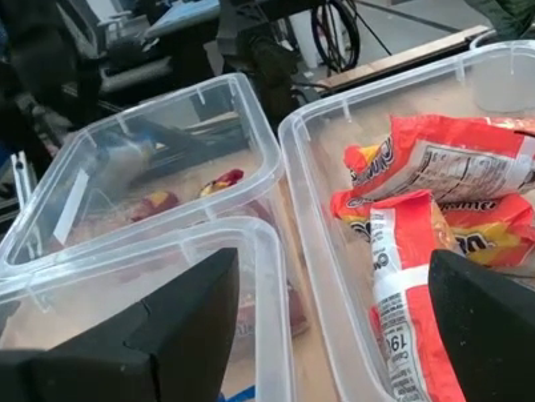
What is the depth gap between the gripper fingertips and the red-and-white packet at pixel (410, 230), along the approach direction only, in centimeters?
6.6 cm
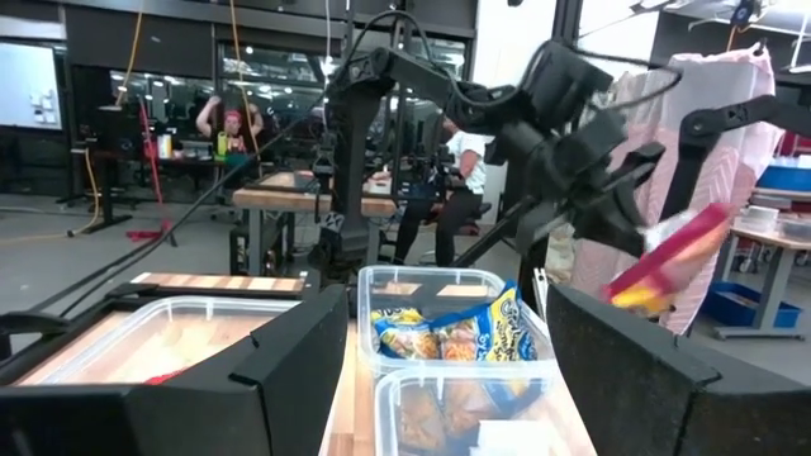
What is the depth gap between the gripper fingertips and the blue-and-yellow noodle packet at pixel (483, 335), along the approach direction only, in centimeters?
27.2 cm
